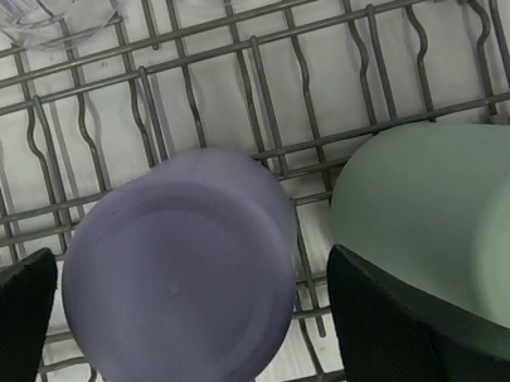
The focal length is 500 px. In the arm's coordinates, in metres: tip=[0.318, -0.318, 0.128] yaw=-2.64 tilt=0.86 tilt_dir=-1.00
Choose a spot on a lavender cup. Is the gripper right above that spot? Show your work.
Lavender cup: at (179, 270)
Going straight down, the gripper lands at: (187, 257)
Gap right in the picture: about 0.000 m
Gap up in the picture: about 0.001 m
Picture right, in the arm's axes = (cos(yaw), sin(yaw)) = (cos(-2.64), sin(-2.64)) = (-0.877, -0.481)
Picture up, in the arm's axes = (-sin(yaw), cos(yaw)) = (0.481, -0.877)
Move = gap right * picture right + gap up * picture up = 0.000 * (-0.877, -0.481) + 0.001 * (0.481, -0.877) = (0.000, -0.001) m
Target = tip + move = (0.318, -0.318) + (0.000, -0.001) = (0.318, -0.319) m
Length of the move = sqrt(0.000^2 + (-0.001)^2) = 0.001 m
Lined up (within 0.02 m)? 0.001 < 0.02, so yes
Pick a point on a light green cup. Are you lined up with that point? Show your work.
Light green cup: at (469, 226)
Going straight down, the gripper lands at: (187, 257)
Gap right in the picture: about 0.072 m
Gap up in the picture: about 0.012 m
Picture right, in the arm's axes = (cos(yaw), sin(yaw)) = (cos(-2.64), sin(-2.64)) = (-0.877, -0.481)
Picture up, in the arm's axes = (-sin(yaw), cos(yaw)) = (0.481, -0.877)
Move = gap right * picture right + gap up * picture up = 0.072 * (-0.877, -0.481) + 0.012 * (0.481, -0.877) = (-0.057, -0.045) m
Target = tip + move = (0.318, -0.318) + (-0.057, -0.045) = (0.261, -0.363) m
Length of the move = sqrt((-0.057)^2 + (-0.045)^2) = 0.073 m
Lined up (within 0.02 m)? 0.073 >= 0.02, so no
